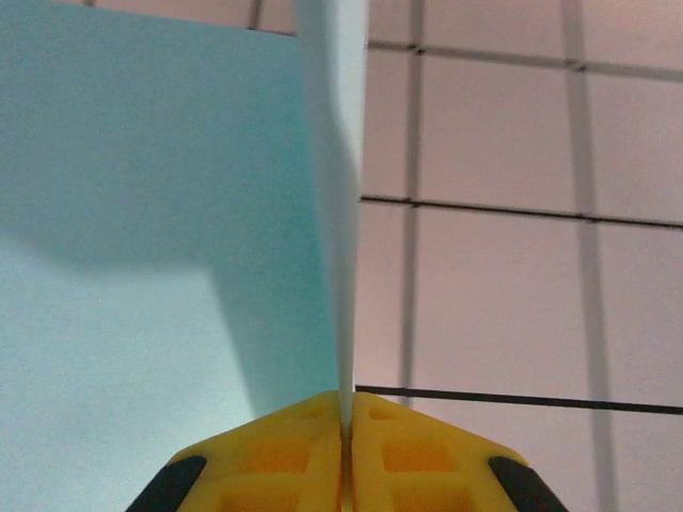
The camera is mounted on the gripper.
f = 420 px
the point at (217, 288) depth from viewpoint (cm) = 21.8
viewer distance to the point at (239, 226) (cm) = 22.5
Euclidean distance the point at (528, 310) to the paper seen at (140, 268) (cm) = 20.5
